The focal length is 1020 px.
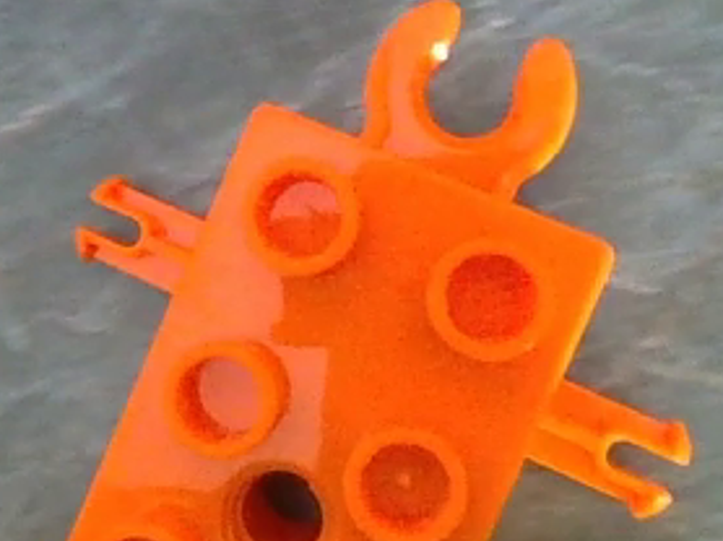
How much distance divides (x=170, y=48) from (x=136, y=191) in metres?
0.016

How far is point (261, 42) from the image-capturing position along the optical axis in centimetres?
10.4

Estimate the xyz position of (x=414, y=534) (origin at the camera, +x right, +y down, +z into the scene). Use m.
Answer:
(0.004, 0.020, 0.081)

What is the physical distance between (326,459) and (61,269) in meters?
0.039

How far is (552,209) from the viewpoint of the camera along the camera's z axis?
10.2 cm

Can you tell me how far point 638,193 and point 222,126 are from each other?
42mm

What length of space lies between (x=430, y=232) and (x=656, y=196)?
0.098 feet

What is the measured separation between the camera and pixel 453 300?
8.2cm

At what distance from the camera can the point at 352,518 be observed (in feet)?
0.265

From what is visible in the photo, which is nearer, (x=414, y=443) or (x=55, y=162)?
(x=414, y=443)

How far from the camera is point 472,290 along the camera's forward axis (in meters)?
0.083

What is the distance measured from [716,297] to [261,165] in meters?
0.047

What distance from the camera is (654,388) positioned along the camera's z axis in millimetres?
101

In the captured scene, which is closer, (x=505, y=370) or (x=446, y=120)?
(x=505, y=370)

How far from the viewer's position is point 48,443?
0.105 m

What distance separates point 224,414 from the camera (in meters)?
0.086

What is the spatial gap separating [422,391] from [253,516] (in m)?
0.019

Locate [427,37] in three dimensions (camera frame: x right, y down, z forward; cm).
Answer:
(0.6, -2.1, 9.4)

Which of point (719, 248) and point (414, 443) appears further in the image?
point (719, 248)

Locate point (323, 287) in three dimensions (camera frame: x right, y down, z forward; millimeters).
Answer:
(-3, 1, 84)

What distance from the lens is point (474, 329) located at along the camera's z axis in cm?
8.2
